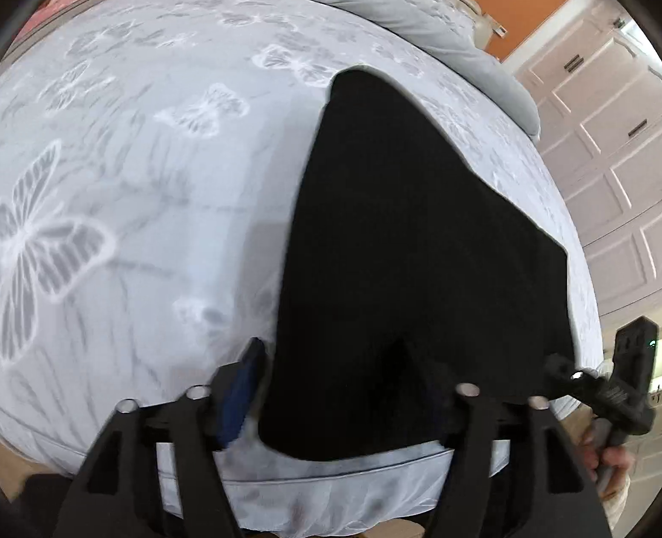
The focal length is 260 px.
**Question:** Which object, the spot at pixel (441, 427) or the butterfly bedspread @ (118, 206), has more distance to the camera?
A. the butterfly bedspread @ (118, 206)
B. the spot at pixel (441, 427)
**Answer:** A

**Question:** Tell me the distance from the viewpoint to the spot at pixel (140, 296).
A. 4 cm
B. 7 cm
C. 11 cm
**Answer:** C

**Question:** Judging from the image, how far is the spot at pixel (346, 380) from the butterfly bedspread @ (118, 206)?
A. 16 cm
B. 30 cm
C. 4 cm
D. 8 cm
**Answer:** A

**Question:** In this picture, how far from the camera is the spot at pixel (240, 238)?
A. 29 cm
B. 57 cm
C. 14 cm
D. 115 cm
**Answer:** C

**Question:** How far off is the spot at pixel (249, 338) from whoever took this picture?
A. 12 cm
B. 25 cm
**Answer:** A

